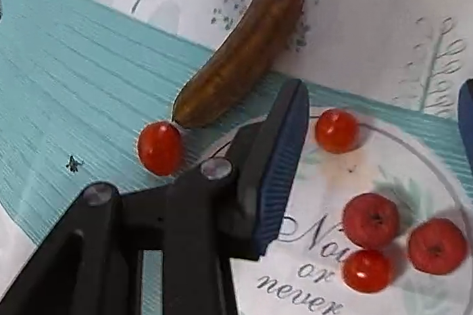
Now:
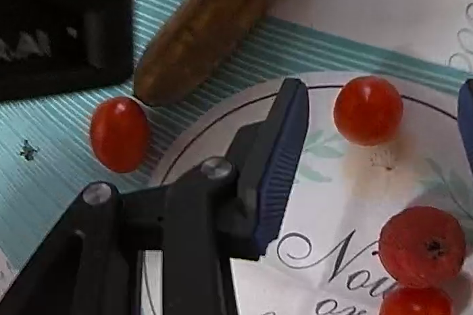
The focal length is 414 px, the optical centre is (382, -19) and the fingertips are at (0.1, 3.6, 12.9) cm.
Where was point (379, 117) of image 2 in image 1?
[343, 135]
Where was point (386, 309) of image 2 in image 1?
[346, 266]
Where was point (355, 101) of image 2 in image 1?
[328, 124]
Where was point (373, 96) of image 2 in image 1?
[339, 121]
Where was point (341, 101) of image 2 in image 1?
[319, 124]
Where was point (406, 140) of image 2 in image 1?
[362, 152]
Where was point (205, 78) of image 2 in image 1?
[227, 110]
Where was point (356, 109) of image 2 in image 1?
[328, 130]
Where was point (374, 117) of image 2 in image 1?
[340, 135]
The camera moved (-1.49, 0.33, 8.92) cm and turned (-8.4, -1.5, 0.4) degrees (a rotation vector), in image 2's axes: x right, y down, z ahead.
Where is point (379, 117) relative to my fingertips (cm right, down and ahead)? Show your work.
Same point in image 1: (343, 135)
Lens distortion: too large to triangulate
Depth by eye ≈ 14.8 cm
Right of the camera ≈ -0.1 cm
Down from the camera ≈ 5.1 cm
From the fingertips = (right, down, depth) - fingertips = (-0.1, 5.1, 14.8) - (0.1, 3.6, 12.9) = (-0.2, 1.5, 1.9) cm
Between the fingers? no
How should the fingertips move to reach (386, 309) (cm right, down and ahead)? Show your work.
Same point in image 1: (346, 266)
Lens distortion: too large to triangulate
Depth by eye ≈ 11.8 cm
Right of the camera ≈ 0.2 cm
Down from the camera ≈ 12.2 cm
From the fingertips = (right, down, depth) - fingertips = (0.2, 12.2, 11.8) - (0.1, 3.6, 12.9) = (0.1, 8.6, -1.1) cm
Between the fingers? no
